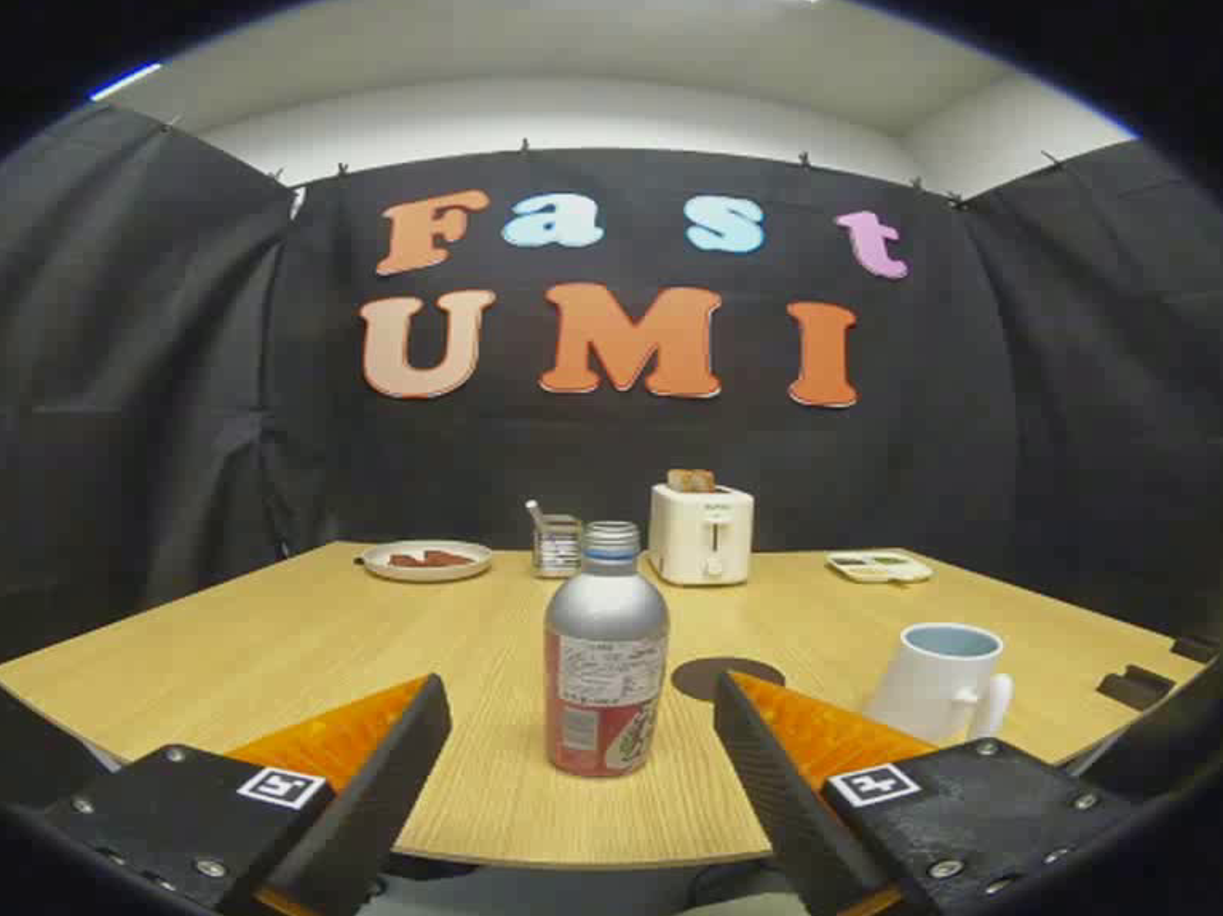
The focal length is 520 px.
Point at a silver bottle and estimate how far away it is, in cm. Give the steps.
Pixel: (605, 653)
Endpoints: (545, 650), (668, 650)
Size in pixels = 668 - 545 = 123 px
True size ~ 5.8 cm
Distance from the camera = focal length * true size / size in pixels = 520 * 5.8 / 123 = 24.5 cm
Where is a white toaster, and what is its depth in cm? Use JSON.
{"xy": [701, 532], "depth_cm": 64.9}
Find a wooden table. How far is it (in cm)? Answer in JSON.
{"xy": [300, 650], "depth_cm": 42.3}
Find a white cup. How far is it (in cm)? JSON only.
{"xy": [944, 683], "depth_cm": 22.3}
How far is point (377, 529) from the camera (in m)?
0.981
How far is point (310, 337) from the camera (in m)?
0.930
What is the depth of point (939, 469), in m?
0.800
